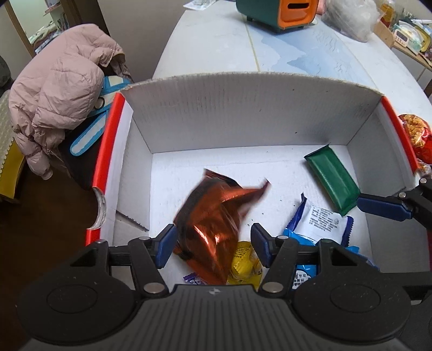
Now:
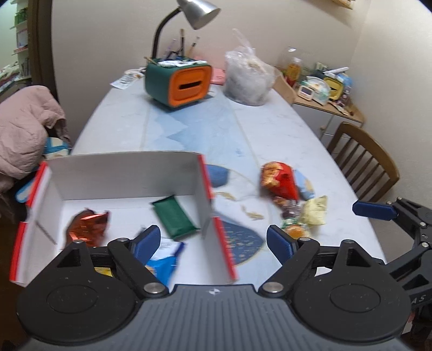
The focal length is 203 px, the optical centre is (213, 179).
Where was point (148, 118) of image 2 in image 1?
[252, 39]
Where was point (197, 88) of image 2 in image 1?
[304, 11]
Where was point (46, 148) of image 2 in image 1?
[103, 89]
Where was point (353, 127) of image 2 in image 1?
out of view
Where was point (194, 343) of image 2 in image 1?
on the gripper
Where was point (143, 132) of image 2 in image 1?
[253, 55]
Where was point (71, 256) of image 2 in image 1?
on the gripper
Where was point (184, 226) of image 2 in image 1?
[350, 194]
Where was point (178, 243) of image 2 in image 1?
[345, 219]
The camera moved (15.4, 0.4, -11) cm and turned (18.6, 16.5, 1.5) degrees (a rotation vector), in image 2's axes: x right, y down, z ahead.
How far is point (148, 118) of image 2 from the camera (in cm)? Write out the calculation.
In image 1: (252, 39)
Lens distortion: too large to triangulate
Depth by eye: about 56.2 cm
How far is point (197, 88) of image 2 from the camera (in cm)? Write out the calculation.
In image 1: (304, 11)
Lens distortion: too large to triangulate
Depth by eye: about 62.3 cm
